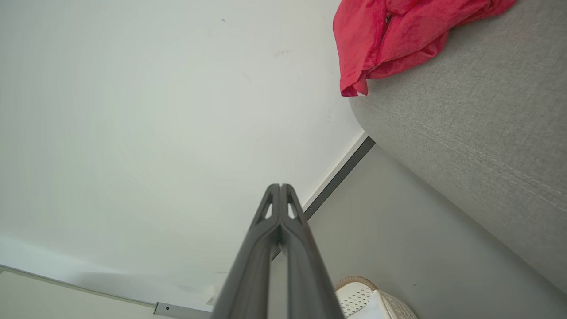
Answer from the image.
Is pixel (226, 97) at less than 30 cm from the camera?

no

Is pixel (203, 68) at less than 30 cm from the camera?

no

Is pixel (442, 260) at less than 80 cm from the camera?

yes

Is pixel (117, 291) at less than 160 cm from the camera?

yes

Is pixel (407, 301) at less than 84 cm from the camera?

yes

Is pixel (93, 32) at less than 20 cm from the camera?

no

